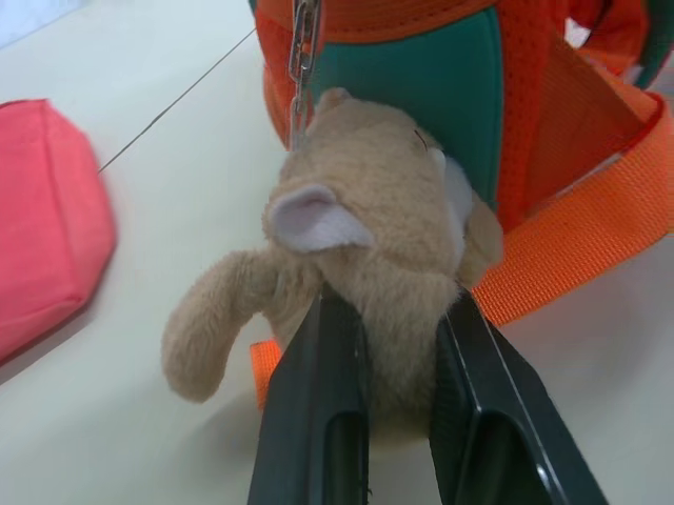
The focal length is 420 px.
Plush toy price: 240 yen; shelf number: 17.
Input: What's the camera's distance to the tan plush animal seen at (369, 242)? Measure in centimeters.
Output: ~7.5 cm.
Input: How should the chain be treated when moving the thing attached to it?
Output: Move slowly and avoid yanking it.
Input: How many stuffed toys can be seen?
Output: There is one stuffed toy.
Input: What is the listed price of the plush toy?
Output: 240 yen
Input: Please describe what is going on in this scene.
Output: A dark two-fingered gripper is around a tan plush animal, with a metal chain just above it. Behind the toy is an orange and green fabric item with an orange strap, and a pinkish-red object sits to the left on a pale surface.
